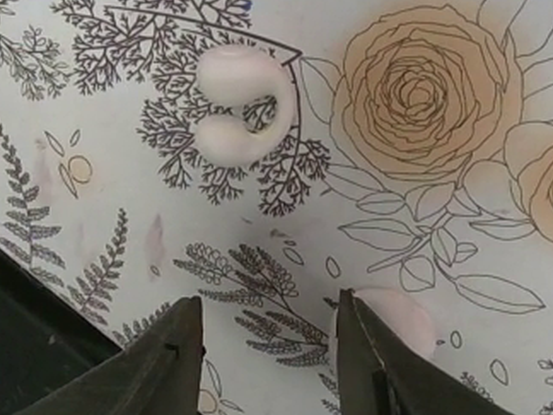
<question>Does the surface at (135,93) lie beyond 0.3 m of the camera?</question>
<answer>No.</answer>
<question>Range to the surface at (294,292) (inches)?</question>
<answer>6.7 in.</answer>
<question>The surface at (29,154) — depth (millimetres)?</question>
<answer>182 mm.</answer>
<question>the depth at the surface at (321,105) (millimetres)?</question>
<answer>155 mm.</answer>
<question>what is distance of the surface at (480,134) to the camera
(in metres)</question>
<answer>0.147 m.</answer>
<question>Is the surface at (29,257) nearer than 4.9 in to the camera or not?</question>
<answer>No.</answer>
